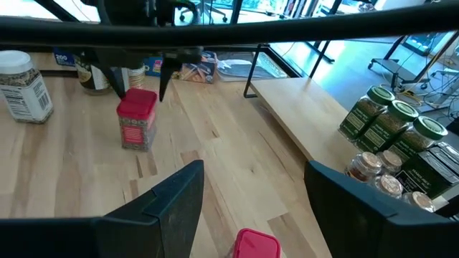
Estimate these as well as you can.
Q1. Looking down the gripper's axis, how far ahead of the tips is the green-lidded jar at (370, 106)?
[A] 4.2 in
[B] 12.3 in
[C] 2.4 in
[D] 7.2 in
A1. [B]

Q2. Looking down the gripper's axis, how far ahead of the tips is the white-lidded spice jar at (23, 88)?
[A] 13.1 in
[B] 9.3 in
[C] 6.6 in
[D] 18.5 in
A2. [B]

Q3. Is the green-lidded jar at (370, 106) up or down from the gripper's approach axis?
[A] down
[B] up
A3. [A]

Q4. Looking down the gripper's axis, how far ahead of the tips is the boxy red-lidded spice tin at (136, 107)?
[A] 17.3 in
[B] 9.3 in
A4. [B]

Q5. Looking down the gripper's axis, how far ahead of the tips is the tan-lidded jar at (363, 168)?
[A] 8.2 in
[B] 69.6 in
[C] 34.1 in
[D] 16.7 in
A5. [A]

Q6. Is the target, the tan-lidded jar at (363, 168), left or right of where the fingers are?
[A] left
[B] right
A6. [B]

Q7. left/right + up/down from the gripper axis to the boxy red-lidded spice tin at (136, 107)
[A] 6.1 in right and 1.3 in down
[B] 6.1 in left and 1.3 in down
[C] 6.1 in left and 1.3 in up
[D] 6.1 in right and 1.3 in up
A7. [B]

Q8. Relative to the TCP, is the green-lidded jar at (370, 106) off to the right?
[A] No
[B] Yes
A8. [B]

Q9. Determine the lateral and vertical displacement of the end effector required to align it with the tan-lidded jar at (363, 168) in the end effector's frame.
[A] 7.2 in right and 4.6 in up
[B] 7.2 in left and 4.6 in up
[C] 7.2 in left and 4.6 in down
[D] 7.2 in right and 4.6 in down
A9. [D]

